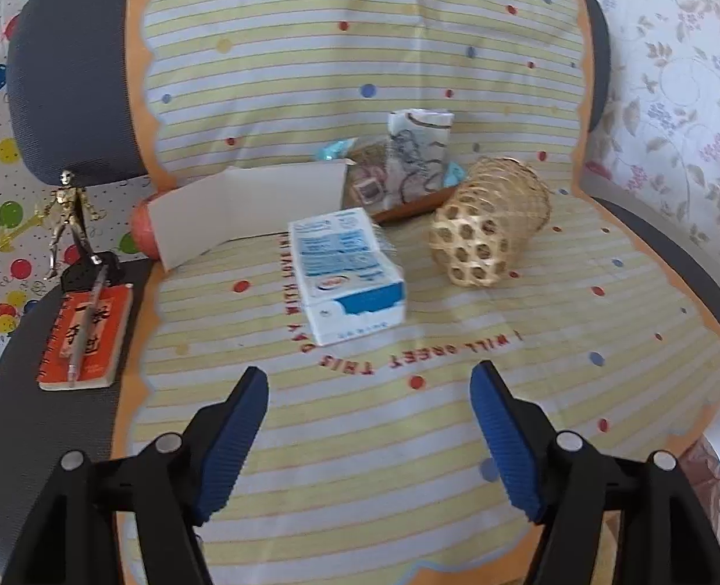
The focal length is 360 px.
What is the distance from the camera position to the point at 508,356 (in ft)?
0.759

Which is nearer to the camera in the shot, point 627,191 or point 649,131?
point 649,131

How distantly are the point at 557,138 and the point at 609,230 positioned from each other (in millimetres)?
150

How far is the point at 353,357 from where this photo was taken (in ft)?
0.770

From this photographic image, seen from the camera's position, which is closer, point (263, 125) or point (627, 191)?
point (263, 125)

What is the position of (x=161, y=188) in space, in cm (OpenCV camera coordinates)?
(-21.5, -11.1, 33.4)

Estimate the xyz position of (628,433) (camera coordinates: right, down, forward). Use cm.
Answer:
(19.3, 10.4, 19.0)

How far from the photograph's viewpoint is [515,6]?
30.4 centimetres

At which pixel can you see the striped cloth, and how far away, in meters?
(427, 442), 0.188 meters

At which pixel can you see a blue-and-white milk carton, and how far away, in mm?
(347, 277), 235 mm

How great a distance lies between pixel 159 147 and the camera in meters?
0.294

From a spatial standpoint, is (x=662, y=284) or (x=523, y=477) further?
(x=662, y=284)

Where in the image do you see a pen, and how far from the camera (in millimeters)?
[84,330], 226 millimeters

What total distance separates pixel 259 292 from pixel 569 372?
0.250 m

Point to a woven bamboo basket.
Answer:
[488,231]

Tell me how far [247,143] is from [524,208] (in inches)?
10.38

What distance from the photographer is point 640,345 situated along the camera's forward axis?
24.7cm

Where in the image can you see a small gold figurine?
(70, 216)

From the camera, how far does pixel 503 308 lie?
0.267 meters

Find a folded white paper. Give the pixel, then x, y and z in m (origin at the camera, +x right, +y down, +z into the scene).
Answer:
[248, 214], at (-0.114, -0.079, 0.345)

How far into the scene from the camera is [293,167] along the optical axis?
32.2 cm

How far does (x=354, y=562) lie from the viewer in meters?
0.144

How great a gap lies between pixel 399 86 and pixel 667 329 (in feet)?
1.209
